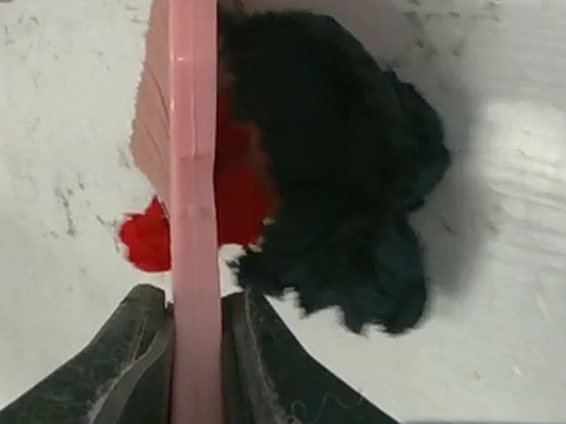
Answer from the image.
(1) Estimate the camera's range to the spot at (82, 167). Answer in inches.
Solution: 12.3 inches
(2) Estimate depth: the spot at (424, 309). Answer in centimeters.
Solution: 22.9 centimeters
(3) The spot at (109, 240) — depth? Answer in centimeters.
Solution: 31.5 centimeters
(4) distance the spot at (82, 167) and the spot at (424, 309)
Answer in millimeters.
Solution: 155 millimeters
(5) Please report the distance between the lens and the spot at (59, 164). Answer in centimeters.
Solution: 32.0 centimeters
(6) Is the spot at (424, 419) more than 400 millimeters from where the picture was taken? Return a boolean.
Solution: false
